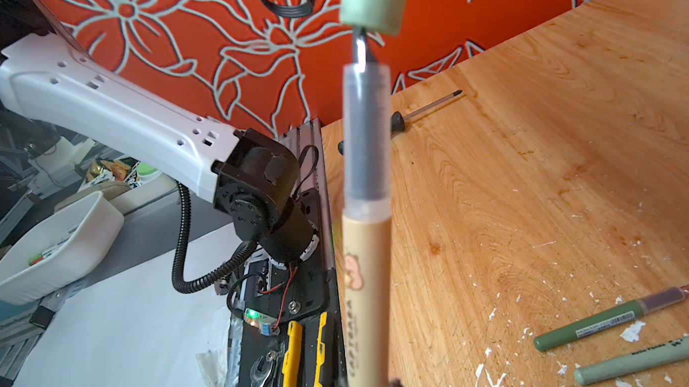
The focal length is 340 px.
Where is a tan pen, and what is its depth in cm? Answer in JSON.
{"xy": [374, 341], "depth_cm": 8.4}
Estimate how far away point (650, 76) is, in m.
0.413
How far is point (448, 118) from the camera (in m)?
0.512
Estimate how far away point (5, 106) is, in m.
0.301
